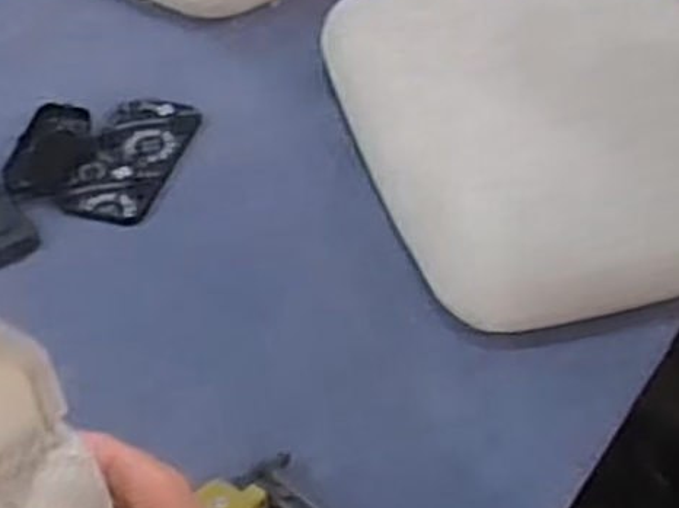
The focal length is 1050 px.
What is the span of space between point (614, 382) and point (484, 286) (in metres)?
0.128

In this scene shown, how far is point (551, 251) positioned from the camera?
0.845 metres

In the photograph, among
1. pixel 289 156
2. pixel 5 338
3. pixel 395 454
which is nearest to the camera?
pixel 5 338

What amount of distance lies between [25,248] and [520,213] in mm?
427

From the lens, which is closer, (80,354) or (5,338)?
(5,338)

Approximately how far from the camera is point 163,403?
2.608 feet

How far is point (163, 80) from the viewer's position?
1097mm

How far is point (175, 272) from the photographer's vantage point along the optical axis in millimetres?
891

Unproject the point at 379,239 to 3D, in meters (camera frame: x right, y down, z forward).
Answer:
(0.036, -0.012, 0.925)

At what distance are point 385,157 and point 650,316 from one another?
0.277m

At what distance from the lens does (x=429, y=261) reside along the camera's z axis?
2.915ft

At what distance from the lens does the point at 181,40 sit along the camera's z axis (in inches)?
45.94

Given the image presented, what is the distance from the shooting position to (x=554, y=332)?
83.6 centimetres

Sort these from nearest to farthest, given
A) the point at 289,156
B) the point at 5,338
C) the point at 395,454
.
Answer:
the point at 5,338
the point at 395,454
the point at 289,156

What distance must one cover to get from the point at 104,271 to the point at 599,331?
16.35 inches

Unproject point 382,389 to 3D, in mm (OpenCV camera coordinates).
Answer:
(34, 107, 815)

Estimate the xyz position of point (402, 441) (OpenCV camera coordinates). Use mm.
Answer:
(48, 142, 784)

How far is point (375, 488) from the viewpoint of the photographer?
0.760m

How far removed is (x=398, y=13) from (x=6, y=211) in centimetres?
42.9

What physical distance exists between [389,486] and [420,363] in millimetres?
113

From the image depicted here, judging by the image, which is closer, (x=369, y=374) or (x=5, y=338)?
(x=5, y=338)

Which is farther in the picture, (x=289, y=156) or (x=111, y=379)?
(x=289, y=156)

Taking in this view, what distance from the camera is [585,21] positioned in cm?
106.6
